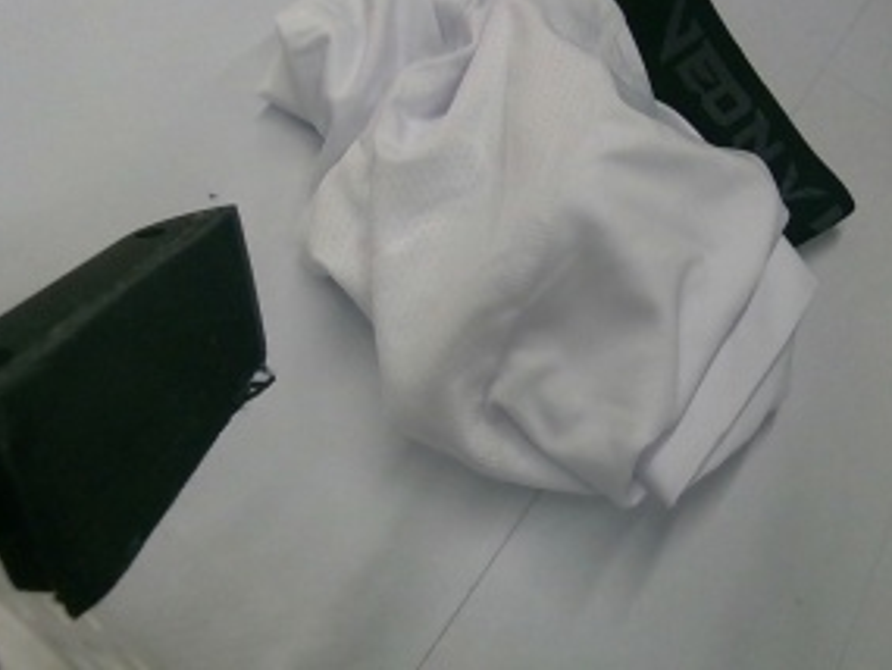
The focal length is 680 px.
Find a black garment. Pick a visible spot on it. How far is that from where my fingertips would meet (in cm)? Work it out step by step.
Where the fingertips would meet: pixel (571, 265), depth ≈ 10.8 cm
Black garment: pixel (730, 95), depth ≈ 24.4 cm
Ahead = object depth - fingertip depth = 24.4 - 10.8 = 13.6 cm
Right of the fingertips ≈ 6.3 cm
Down from the fingertips ≈ -6.7 cm
Total distance = sqrt(ahead^2 + right^2 + down^2) = sqrt(13.6^2 + 6.3^2 + (-6.7)^2) = 16.4 cm
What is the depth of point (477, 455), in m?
0.17
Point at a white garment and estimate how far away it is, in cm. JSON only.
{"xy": [552, 277], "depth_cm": 16.4}
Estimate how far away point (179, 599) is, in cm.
16.3
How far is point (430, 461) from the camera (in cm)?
18.9
